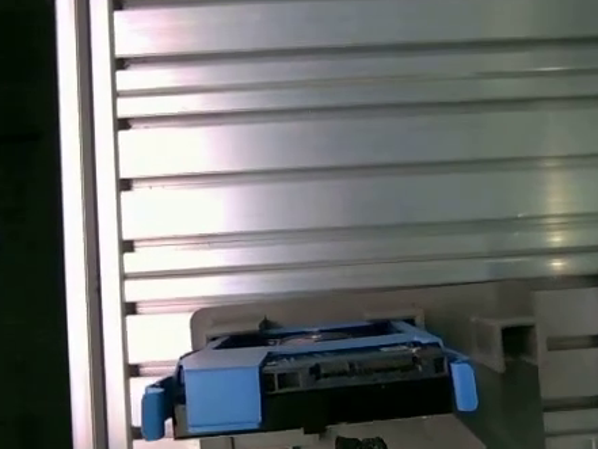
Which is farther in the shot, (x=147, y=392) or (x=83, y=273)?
(x=83, y=273)

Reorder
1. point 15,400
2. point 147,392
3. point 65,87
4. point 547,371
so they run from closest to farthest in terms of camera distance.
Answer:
point 147,392
point 547,371
point 65,87
point 15,400

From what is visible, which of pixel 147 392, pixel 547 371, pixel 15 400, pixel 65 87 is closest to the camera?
pixel 147 392

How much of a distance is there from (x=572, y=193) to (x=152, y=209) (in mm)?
275

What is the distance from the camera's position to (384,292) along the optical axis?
338mm

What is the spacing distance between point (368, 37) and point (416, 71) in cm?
3.9

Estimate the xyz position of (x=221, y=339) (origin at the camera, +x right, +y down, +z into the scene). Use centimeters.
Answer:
(-4.3, 6.5, 30.3)

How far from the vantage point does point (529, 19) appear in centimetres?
35.3

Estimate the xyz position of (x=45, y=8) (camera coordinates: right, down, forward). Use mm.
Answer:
(-548, -466, 1206)

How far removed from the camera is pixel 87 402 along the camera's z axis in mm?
340

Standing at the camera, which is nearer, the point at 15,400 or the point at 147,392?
the point at 147,392

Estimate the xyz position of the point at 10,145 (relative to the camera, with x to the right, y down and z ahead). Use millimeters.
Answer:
(-616, -167, 1182)

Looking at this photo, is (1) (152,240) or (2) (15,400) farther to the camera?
(2) (15,400)

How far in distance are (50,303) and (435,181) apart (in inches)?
40.34

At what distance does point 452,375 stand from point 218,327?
0.590ft

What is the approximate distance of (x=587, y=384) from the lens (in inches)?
13.13

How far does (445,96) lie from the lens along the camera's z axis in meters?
0.351

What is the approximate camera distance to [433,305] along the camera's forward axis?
335 mm

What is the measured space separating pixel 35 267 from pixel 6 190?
0.584 feet

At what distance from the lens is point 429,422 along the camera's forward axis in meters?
0.329

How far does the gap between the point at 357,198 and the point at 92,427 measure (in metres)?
0.222

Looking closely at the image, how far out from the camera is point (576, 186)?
0.344m

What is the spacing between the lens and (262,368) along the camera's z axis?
190 millimetres
